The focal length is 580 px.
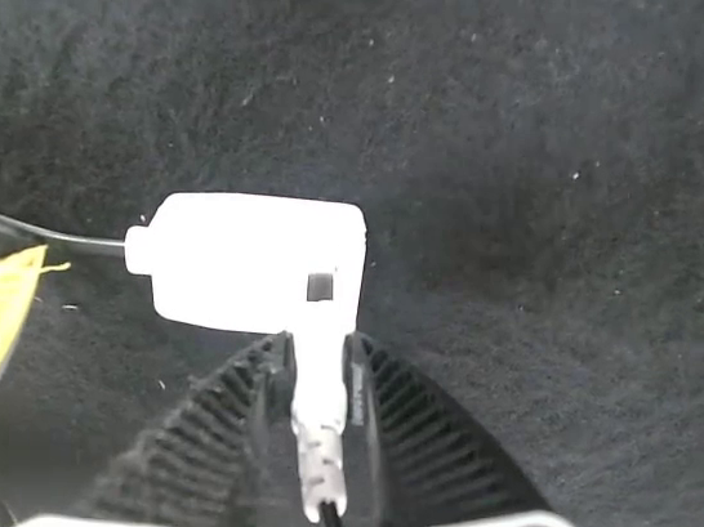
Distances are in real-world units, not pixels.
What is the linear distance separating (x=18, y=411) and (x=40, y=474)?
3.3 cm

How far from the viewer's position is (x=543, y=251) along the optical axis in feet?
0.48

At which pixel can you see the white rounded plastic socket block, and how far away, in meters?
(258, 272), 0.139 meters

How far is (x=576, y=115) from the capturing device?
12.6cm

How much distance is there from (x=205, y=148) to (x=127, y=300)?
5.3cm

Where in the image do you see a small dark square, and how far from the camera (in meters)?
(319,285), 0.135 meters

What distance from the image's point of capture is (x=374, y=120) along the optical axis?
0.13m

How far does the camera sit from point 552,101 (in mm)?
124

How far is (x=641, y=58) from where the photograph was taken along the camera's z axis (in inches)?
4.67

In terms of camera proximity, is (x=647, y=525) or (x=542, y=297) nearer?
(x=542, y=297)

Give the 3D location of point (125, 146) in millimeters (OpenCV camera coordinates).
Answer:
(-51, -27, 134)

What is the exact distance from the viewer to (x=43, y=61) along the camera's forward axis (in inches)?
4.87

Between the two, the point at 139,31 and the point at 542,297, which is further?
the point at 542,297

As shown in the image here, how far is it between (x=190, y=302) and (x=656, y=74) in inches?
4.57

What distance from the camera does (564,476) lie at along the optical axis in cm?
19.3

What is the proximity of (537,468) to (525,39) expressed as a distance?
0.14 meters

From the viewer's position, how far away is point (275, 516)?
0.21m

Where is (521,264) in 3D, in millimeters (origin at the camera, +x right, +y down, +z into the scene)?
(43, 0, 148)

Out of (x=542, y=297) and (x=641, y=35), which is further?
(x=542, y=297)
